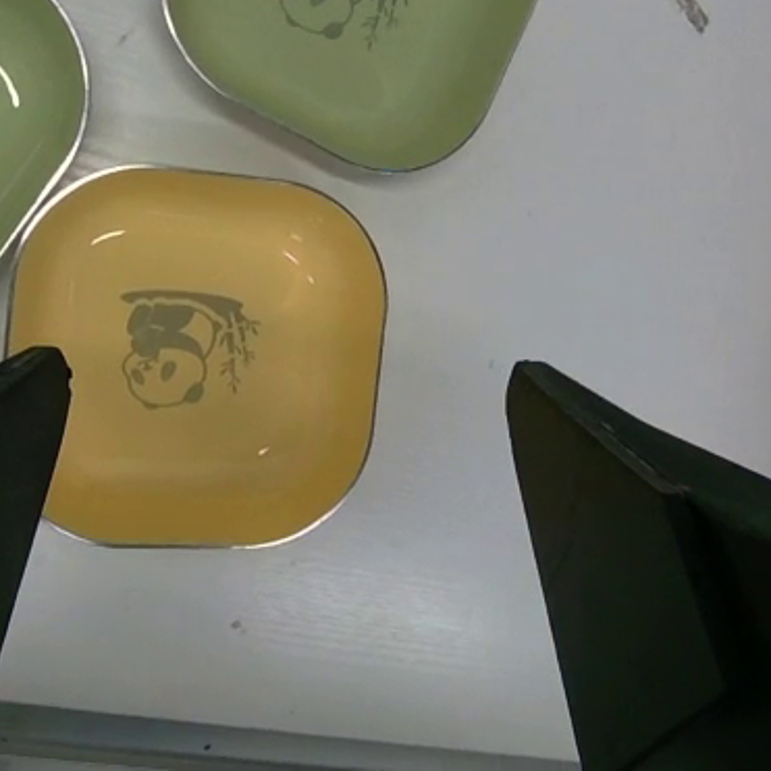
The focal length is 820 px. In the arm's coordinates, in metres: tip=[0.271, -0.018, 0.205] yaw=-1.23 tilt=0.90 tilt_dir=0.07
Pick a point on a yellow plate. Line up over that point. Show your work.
Yellow plate: pixel (196, 354)
Spot straight below the gripper: (152, 308)
Error right in the image ≈ 0.019 m
Error up in the image ≈ -0.019 m
Image right, in the arm's axes = (cos(yaw), sin(yaw)) = (cos(-1.23), sin(-1.23)) = (0.334, -0.942)
Image up, in the arm's axes = (-sin(yaw), cos(yaw)) = (0.942, 0.334)
Move = error right × image right + error up × image up = 0.019 × (0.334, -0.942) + (-0.019) × (0.942, 0.334) = (-0.012, -0.024) m
Goal = tip + move = (0.271, -0.018) + (-0.012, -0.024) = (0.259, -0.042) m
Length of the move = √((-0.012)² + (-0.024)²) = 0.027 m
Lined up before moving (within 0.02 m)? 0.027 ≥ 0.02, so no
